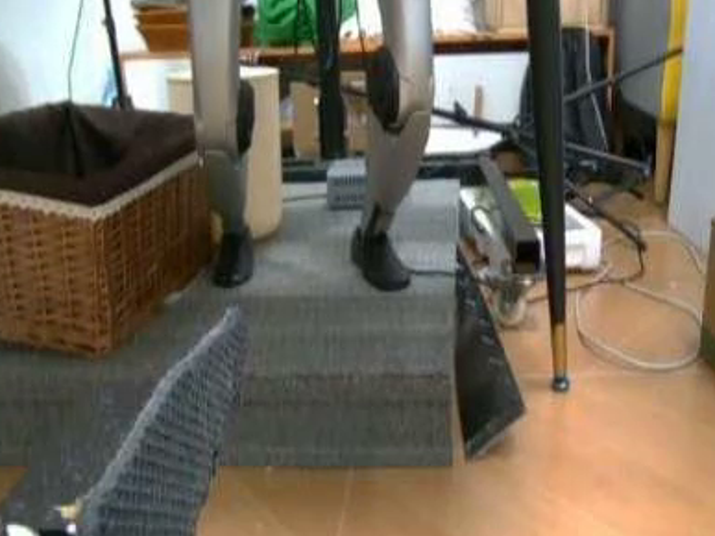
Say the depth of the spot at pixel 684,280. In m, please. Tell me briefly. From the viewpoint of this photo, the spot at pixel 684,280 is 1.325 m away.
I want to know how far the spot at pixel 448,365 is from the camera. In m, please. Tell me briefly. From the viewpoint of this photo, the spot at pixel 448,365 is 0.852 m away.
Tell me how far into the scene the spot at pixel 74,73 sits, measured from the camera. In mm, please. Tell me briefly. The estimated depth of the spot at pixel 74,73 from the camera is 2667 mm.
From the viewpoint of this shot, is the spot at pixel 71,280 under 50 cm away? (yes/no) No
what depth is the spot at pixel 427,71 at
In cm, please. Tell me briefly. The spot at pixel 427,71 is at a depth of 92.4 cm.
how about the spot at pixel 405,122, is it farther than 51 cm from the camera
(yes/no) Yes
